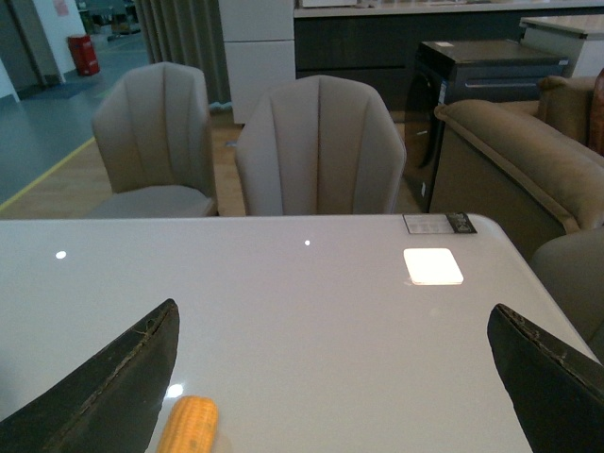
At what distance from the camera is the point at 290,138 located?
101.8cm

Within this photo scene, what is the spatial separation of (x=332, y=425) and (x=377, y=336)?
0.16 metres

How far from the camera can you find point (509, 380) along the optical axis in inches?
3.64

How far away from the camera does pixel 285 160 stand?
102.9 cm

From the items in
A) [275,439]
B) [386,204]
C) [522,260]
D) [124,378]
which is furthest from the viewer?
[386,204]

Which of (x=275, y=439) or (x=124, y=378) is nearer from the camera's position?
(x=124, y=378)

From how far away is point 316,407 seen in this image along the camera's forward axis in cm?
45.3

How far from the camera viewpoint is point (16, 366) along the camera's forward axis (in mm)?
509

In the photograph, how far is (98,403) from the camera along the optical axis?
0.07m

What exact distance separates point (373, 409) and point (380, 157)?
2.183 feet

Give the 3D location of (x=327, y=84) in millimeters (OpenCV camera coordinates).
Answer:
(69, -394, 1008)

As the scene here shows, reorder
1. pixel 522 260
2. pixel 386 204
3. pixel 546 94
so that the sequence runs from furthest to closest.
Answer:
pixel 546 94 → pixel 386 204 → pixel 522 260

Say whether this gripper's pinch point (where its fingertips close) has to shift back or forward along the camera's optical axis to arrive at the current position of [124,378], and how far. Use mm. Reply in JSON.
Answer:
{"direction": "back", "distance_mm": 27}

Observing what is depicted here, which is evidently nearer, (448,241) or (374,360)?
(374,360)

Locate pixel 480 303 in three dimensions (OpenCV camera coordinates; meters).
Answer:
(0.292, 0.118, 0.611)

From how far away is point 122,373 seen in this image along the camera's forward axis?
0.239 ft

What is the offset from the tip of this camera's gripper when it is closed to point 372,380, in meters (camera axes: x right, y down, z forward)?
(0.083, 0.173, 0.388)

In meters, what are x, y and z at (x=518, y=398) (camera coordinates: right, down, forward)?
(0.050, 0.039, 0.087)

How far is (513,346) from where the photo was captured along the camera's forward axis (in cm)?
8.9

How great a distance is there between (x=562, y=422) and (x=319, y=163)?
1.00 meters

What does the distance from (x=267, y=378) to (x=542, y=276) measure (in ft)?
1.71

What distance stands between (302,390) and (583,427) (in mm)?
439

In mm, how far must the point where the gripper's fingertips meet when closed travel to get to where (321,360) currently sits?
445

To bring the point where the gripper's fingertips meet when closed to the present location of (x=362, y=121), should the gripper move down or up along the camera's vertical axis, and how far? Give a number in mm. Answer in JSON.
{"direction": "up", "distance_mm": 315}

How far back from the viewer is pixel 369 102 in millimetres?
993

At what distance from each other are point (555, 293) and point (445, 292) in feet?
0.63

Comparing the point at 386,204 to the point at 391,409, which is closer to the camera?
the point at 391,409
